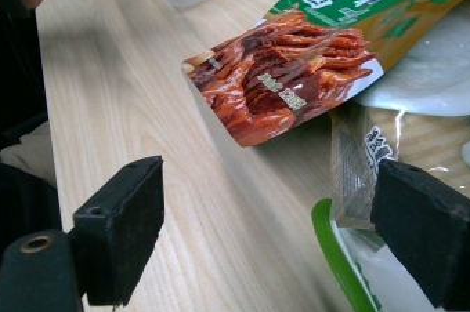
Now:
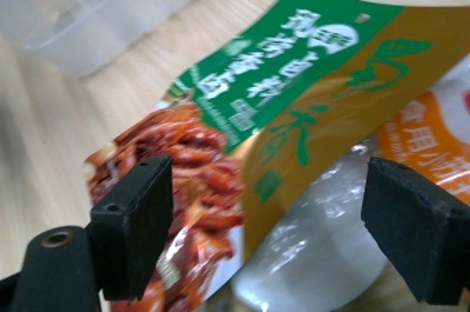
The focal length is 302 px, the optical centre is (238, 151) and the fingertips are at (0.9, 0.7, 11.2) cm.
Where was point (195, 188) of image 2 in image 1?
[312, 53]
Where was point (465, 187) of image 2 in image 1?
out of view
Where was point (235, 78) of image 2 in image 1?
out of view
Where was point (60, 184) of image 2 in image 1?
[155, 80]
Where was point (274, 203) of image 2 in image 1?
[411, 33]
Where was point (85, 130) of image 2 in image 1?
[181, 42]
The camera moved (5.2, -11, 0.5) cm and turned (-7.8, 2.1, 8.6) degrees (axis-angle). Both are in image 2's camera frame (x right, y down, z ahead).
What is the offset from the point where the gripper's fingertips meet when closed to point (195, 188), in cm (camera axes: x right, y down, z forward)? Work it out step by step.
Same point in image 1: (312, 53)
Lens distortion: small
With the camera's turn undone = (312, 53) rotated by (7.8, -2.1, -8.6) degrees = (285, -4)
Shift in y = -4 - 188 = -192 px
Pixels from centre = -4 - 151 = -155 px
Depth = (focal length * move down - pixels from centre * move ahead) / shift = (302 * (-11) - (-155) * 0.5) / (-192) = (-3322 - (-77.5)) / (-192) = -3244.5 / (-192) = 16.9 cm
Right of the camera = (x - centre x) * depth / focal length = (195 - 238) * 16.9 / 302 = -2.4 cm
Down from the camera = (y - centre y) * depth / focal length = (188 - 151) * 16.9 / 302 = 2.1 cm
From the fingertips = (right, down, depth) - fingertips = (-2.4, 2.1, 16.9) - (0.9, 0.7, 11.2) = (-3.3, 1.4, 5.7) cm
Between the fingers? no
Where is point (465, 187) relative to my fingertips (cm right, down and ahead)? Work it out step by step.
Same point in image 1: out of view, so can't triangulate
Estimated depth ≈ 11.8 cm
Right of the camera = (x - centre x) * depth / focal length = (465 - 238) * 11.8 / 302 = 8.9 cm
Down from the camera = (y - centre y) * depth / focal length = (187 - 151) * 11.8 / 302 = 1.4 cm
From the fingertips = (right, down, depth) - fingertips = (8.9, 1.4, 11.8) - (0.9, 0.7, 11.2) = (8.0, 0.7, 0.6) cm
Between the fingers? no
